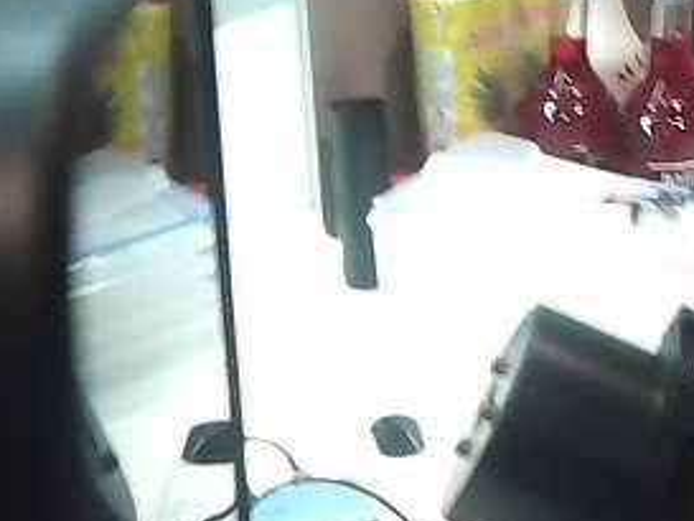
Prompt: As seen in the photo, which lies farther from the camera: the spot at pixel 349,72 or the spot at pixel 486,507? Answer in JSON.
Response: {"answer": "spot at pixel 349,72"}

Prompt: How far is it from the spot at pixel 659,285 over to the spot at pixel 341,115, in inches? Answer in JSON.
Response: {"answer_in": 12.5}

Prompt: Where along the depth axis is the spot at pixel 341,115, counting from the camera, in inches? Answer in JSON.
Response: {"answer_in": 37.7}

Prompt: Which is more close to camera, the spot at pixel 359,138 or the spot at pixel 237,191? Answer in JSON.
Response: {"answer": "spot at pixel 359,138"}

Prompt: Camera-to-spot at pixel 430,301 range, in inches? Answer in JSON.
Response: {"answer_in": 34.7}

